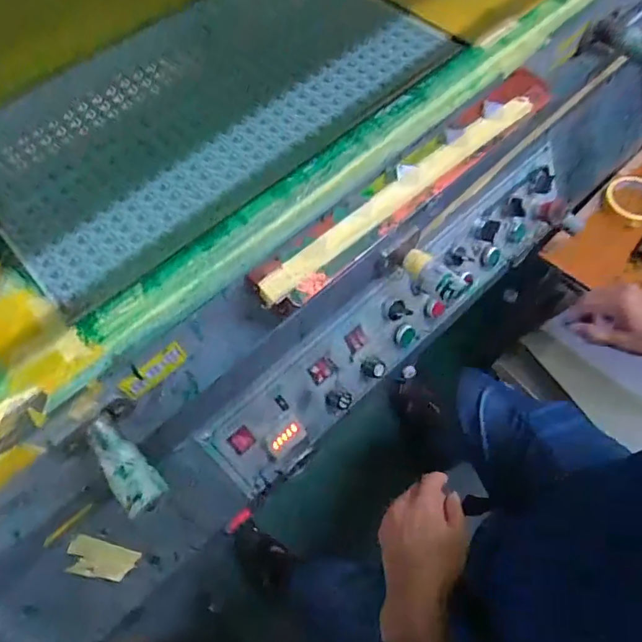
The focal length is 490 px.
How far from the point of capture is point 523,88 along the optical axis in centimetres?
54.0

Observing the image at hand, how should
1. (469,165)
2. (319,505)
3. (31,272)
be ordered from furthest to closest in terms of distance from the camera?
(319,505)
(469,165)
(31,272)

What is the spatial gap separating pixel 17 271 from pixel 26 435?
157mm

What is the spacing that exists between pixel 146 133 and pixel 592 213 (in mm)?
760

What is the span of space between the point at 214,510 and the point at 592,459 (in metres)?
0.435

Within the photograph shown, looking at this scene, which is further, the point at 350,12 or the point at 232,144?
the point at 350,12

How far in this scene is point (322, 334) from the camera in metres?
0.561

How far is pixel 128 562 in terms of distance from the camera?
0.510 m

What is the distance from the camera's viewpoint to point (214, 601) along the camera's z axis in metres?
1.118

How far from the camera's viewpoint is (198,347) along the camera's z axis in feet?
1.524

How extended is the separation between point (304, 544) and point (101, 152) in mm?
1015

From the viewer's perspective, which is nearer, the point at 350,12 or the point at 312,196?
the point at 312,196

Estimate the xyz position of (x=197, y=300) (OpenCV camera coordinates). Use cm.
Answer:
(-10.8, -1.8, 42.6)

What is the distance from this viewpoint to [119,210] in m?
0.474

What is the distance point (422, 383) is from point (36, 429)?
3.187 feet

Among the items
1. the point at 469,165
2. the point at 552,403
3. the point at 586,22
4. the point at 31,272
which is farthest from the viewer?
the point at 552,403

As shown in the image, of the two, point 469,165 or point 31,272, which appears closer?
point 31,272

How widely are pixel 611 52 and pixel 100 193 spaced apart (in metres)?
0.662

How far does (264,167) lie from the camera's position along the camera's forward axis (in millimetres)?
490

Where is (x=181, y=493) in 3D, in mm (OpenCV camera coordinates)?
(-151, 187, 527)

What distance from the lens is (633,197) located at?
0.837 meters

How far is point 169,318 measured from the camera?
0.422m

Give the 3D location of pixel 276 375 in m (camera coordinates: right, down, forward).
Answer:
(-0.049, 0.060, 0.543)
